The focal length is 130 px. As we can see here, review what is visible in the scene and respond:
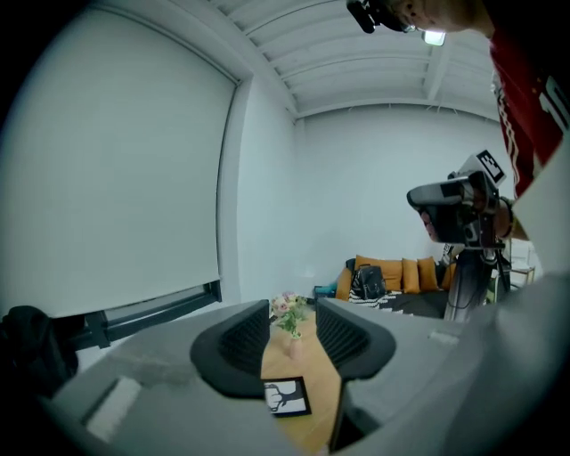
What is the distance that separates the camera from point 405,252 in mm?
1257

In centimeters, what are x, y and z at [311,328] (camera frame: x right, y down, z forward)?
(12.8, 55.2, 64.4)

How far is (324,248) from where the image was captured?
1670 millimetres

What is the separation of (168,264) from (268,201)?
0.911 meters

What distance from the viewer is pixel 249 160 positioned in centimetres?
98.0

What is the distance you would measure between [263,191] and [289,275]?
1038 millimetres

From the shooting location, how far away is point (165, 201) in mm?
615

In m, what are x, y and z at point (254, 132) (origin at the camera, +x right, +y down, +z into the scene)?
(-0.296, -0.849, 1.005)

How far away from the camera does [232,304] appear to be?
932 millimetres

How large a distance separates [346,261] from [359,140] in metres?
1.588

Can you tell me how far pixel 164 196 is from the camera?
608mm

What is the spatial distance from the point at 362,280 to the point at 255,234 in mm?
990

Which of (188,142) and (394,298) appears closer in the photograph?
(188,142)

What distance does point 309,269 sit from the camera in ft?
5.743

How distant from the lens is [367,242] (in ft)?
4.770

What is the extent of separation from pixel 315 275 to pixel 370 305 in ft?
2.816

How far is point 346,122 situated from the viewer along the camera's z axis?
1.504m

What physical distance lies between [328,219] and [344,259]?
0.539 m

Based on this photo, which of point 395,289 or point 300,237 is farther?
point 300,237

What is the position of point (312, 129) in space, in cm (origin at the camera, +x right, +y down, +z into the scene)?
(35.7, -149.1, 171.9)

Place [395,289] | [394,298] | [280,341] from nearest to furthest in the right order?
[280,341] < [394,298] < [395,289]

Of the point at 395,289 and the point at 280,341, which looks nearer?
the point at 280,341

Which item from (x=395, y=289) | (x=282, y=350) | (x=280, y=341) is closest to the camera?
(x=282, y=350)
